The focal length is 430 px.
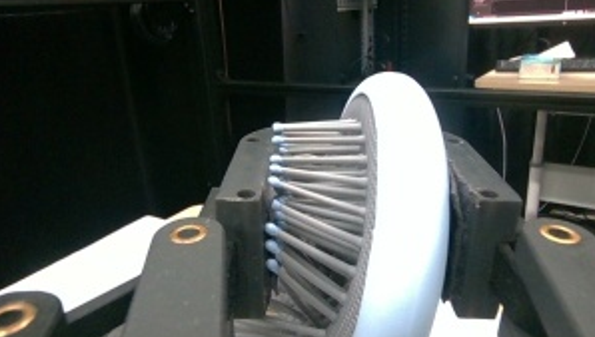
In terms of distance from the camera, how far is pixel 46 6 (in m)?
1.066

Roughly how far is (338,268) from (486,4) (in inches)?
62.43

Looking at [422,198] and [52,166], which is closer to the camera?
[422,198]

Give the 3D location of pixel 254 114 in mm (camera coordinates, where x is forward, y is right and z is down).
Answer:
(1552, -151, -193)

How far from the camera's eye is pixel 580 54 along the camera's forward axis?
1445 mm

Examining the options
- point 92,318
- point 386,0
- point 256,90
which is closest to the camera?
point 92,318

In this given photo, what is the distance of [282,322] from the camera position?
9.4 centimetres

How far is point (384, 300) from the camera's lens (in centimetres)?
7.4

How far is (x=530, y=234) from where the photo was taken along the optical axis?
0.072 m

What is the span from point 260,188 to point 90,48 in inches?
52.34

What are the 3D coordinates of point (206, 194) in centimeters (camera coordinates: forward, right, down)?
(167.7, -34.5, 9.9)

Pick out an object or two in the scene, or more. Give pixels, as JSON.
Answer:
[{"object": "keyboard", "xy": [582, 64]}]

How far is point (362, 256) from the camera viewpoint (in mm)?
79

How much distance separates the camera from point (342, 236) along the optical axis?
89mm

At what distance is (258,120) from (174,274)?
4.936 feet

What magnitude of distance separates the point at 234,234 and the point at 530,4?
5.205 feet

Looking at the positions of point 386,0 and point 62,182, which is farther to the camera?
point 386,0

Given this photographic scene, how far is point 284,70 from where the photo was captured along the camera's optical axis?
146.1 cm
